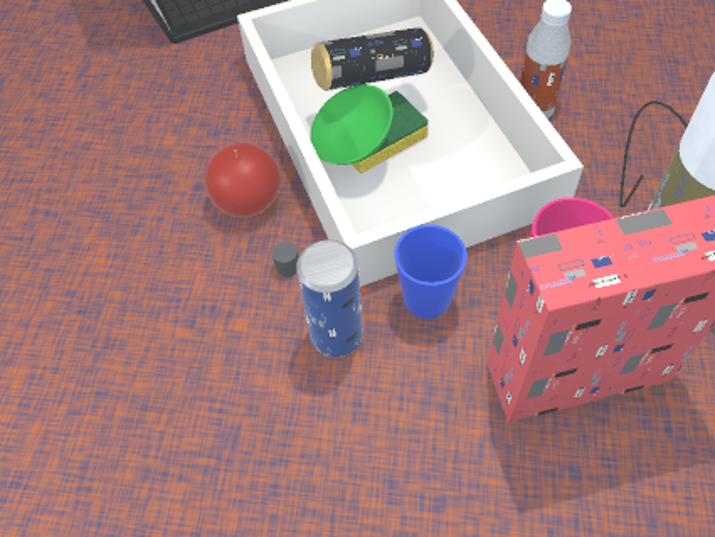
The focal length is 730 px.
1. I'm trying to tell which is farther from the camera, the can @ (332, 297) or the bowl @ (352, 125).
the bowl
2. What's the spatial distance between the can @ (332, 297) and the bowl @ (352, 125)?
around 28.2 centimetres
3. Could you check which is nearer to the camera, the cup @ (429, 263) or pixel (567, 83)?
the cup @ (429, 263)
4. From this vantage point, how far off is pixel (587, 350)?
around 58.2 centimetres
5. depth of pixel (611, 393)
around 68.5 centimetres
